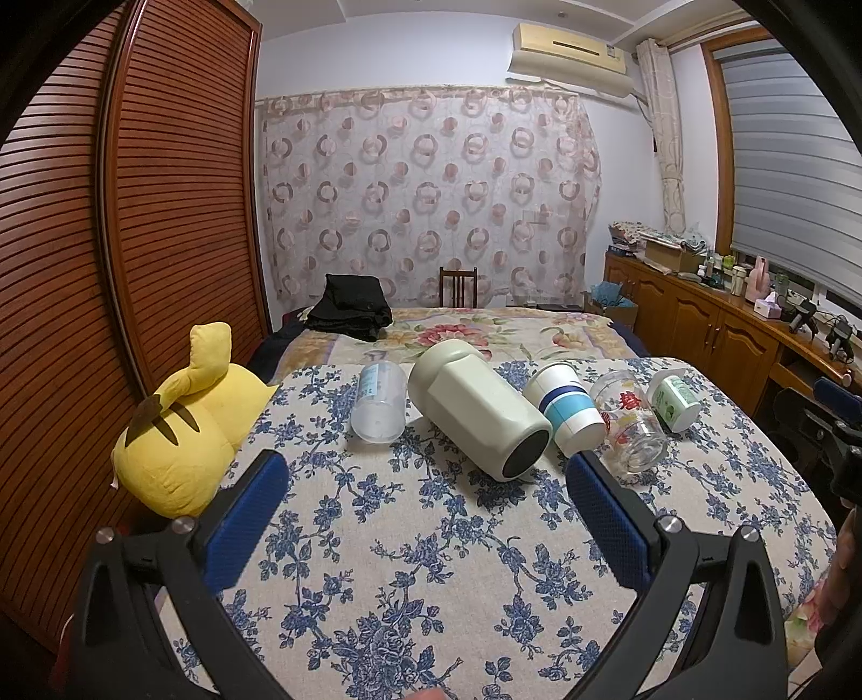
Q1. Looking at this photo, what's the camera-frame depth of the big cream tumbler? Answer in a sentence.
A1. The camera is separated from the big cream tumbler by 27.2 centimetres.

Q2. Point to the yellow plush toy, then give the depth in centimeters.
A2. (183, 431), 46.5 centimetres

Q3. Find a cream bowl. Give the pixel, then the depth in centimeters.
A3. I can't spot any cream bowl.

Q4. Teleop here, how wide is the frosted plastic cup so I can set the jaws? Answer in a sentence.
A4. Side to side, the width of the frosted plastic cup is about 5.1 centimetres.

